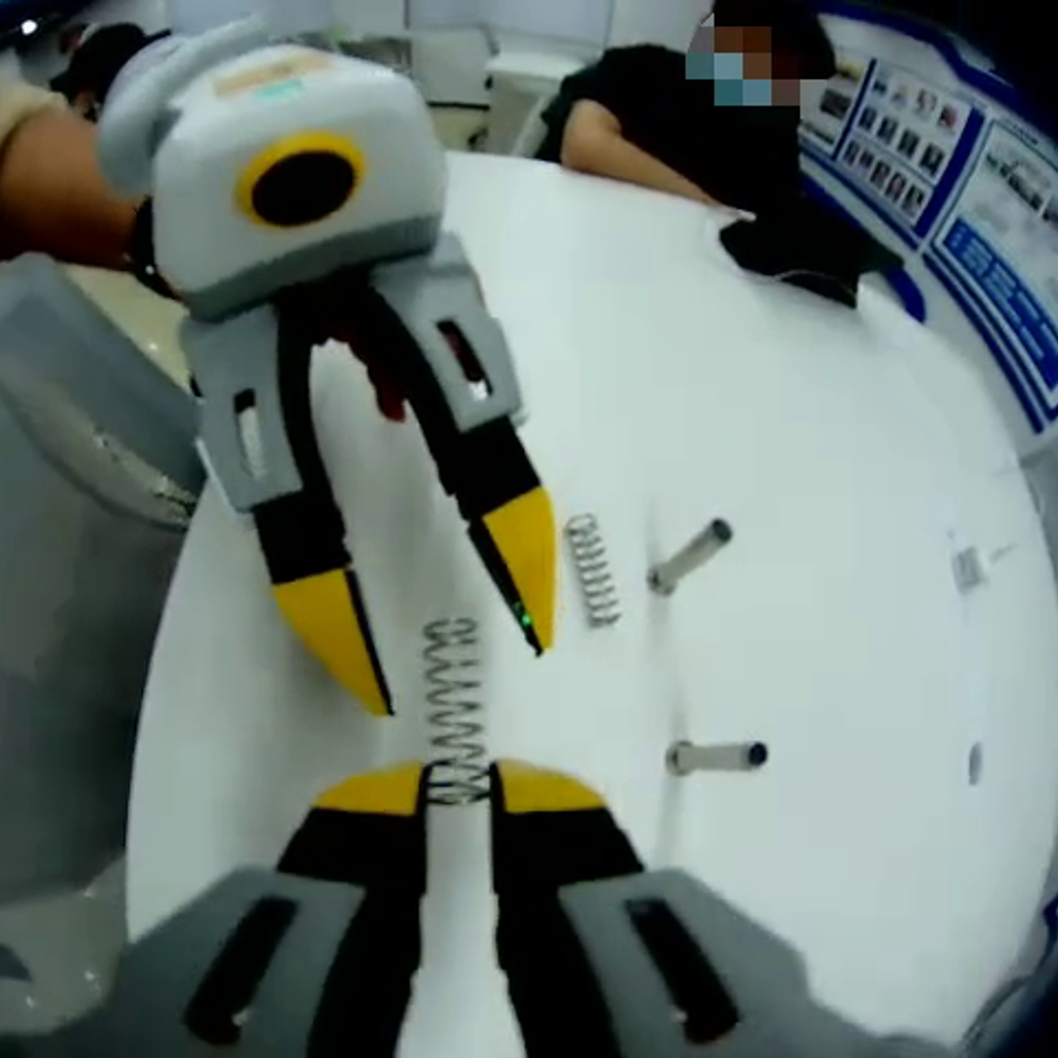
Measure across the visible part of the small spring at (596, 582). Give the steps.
Physical span ≈ 5.4 cm
Edges: (578, 514), (608, 625)
Span in pixels = √((608 - 578)² + (625 - 514)²) = 115 px
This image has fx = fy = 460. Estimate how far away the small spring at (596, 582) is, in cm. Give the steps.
Depth = focal length · physical span / span in pixels = 460 · 5.4 / 115 = 21.6 cm
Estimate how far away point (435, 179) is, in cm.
8.7
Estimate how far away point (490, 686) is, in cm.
19.0
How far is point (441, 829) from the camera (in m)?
0.16
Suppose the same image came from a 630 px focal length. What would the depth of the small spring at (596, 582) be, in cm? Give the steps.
Depth = focal length · physical span / span in pixels = 630 · 5.4 / 115 = 29.6 cm
